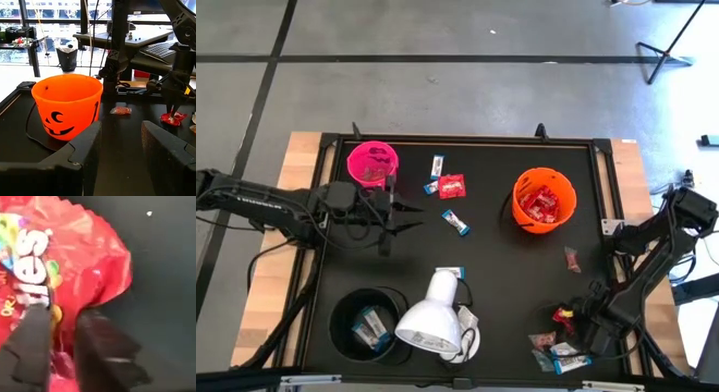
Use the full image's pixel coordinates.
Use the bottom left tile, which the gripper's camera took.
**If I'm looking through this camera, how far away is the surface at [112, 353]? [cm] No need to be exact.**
roughly 7 centimetres

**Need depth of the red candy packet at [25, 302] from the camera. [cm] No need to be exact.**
roughly 10 centimetres

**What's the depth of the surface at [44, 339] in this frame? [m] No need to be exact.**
roughly 0.08 metres

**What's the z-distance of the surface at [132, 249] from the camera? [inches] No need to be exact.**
roughly 4 inches

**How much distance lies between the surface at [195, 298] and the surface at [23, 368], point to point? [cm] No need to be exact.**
roughly 8 centimetres

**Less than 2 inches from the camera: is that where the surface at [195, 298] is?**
no

